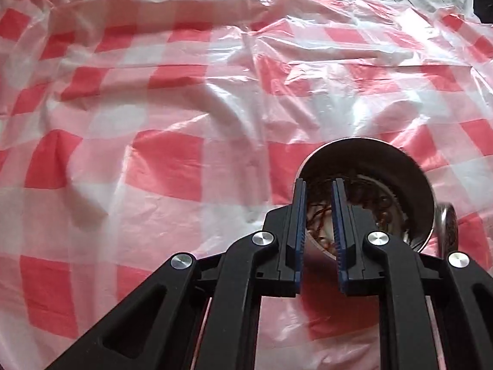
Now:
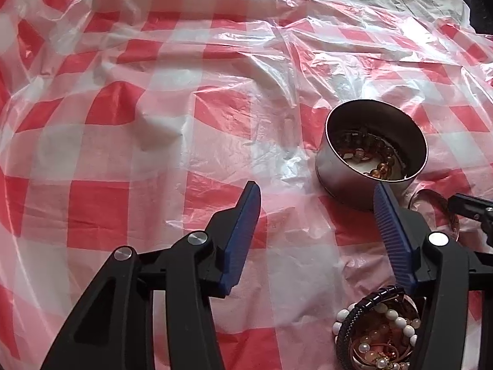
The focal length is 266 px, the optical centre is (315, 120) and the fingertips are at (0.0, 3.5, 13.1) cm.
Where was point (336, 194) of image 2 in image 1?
[314, 267]
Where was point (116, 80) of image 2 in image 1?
[53, 128]
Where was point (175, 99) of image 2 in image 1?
[110, 153]
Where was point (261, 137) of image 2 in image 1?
[215, 197]
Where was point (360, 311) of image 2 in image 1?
out of view
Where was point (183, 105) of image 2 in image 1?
[117, 161]
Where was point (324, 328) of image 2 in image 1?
out of view
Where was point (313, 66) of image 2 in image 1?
[288, 83]
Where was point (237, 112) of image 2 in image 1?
[184, 163]
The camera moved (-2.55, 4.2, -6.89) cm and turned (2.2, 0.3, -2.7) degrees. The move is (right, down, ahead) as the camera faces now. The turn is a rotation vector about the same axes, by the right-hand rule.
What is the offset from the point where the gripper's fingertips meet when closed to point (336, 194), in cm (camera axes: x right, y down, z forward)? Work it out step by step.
Match in image 1: (314, 267)
Lens distortion: too large to triangulate
Depth by eye ≈ 22.5 cm
Right of the camera ≈ 1.9 cm
Down from the camera ≈ 6.5 cm
From the fingertips = (right, down, depth) - fingertips = (1.9, 6.5, 22.5) - (0.0, 3.5, 13.1) = (1.9, 3.0, 9.4) cm
Between the fingers? no
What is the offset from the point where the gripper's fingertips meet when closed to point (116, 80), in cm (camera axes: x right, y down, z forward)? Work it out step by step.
Match in image 1: (53, 128)
Lens distortion: too large to triangulate
Depth by eye ≈ 21.4 cm
Right of the camera ≈ -20.3 cm
Down from the camera ≈ -4.0 cm
From the fingertips = (right, down, depth) - fingertips = (-20.3, -4.0, 21.4) - (0.0, 3.5, 13.1) = (-20.3, -7.5, 8.3) cm
Between the fingers? no
